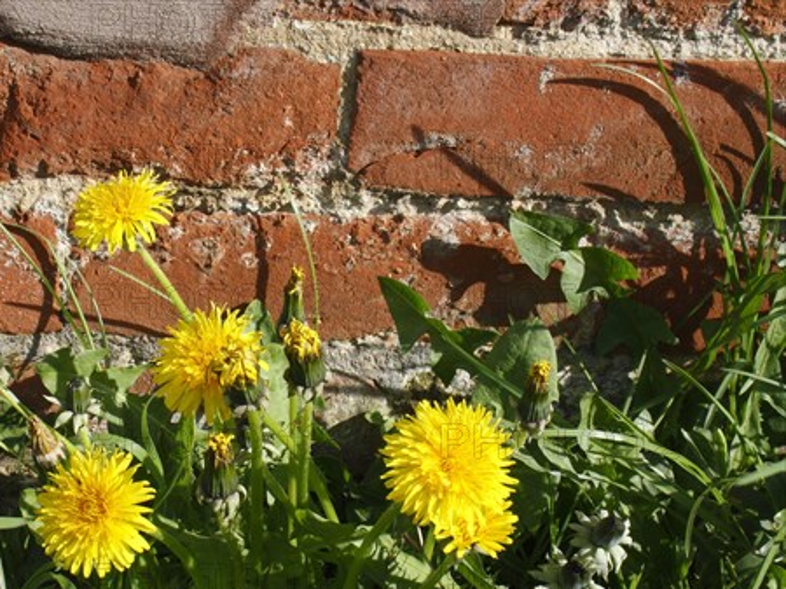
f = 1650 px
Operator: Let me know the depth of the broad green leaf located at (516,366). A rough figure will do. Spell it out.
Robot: Five hundred eighty-eight millimetres
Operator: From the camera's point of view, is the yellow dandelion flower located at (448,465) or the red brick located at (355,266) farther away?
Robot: The red brick
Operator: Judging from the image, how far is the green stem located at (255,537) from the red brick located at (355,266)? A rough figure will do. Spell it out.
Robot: One hundred twenty millimetres
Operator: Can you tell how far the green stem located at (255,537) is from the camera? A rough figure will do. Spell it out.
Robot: Five hundred forty-two millimetres
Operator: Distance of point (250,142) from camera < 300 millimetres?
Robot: No
